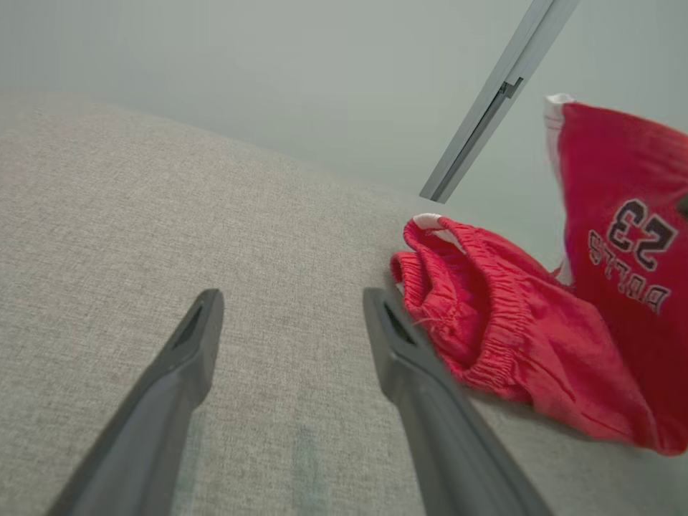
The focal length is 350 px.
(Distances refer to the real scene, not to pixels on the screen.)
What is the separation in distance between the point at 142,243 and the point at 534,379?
22.5 cm

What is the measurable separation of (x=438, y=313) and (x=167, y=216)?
0.175m

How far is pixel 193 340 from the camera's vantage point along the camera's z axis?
7.7 cm

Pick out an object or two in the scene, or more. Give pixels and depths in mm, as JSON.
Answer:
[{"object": "garment", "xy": [502, 337], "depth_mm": 186}]

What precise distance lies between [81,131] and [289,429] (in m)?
0.295

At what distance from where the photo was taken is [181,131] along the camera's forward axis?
1.110 feet

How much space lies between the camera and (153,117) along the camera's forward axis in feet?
1.133

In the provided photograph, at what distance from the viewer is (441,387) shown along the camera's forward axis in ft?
0.239

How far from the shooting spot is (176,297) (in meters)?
0.172

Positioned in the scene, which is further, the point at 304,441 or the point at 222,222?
the point at 222,222

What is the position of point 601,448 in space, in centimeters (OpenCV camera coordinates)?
(14.9, 11.0, 20.8)

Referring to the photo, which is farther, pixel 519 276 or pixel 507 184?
pixel 507 184

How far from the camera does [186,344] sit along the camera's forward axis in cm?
7.7

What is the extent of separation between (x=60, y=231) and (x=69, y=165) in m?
0.079

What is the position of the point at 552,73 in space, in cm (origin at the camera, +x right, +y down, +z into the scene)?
(34.9, -31.0, 63.2)

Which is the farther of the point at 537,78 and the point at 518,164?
the point at 518,164

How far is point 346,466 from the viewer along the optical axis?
14.4cm

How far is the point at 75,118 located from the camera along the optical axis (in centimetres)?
28.6
